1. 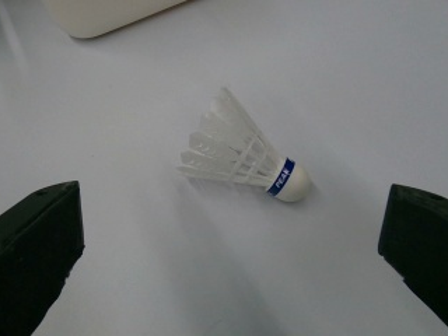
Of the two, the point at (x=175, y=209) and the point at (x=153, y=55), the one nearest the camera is the point at (x=175, y=209).
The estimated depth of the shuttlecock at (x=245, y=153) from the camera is eighteen centimetres.
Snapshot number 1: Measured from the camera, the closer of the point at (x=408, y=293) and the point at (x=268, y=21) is the point at (x=408, y=293).
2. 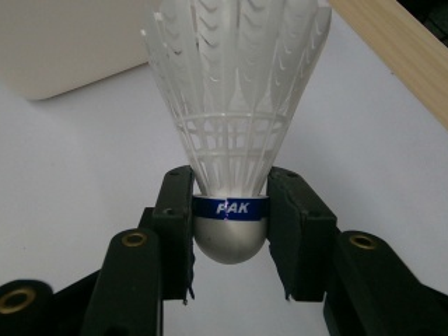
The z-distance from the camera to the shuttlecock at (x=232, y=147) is nine centimetres.
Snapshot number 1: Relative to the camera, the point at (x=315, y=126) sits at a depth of twenty-four centimetres.
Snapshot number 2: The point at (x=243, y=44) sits eight centimetres from the camera.
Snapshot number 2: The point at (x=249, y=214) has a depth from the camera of nine centimetres.
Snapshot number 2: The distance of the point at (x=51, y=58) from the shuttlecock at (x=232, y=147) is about twenty-three centimetres.
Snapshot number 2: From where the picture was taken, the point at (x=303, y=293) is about eight centimetres away.
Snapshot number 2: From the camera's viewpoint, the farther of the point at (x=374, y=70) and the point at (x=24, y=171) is the point at (x=374, y=70).
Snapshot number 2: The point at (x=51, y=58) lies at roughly twenty-four centimetres from the camera.
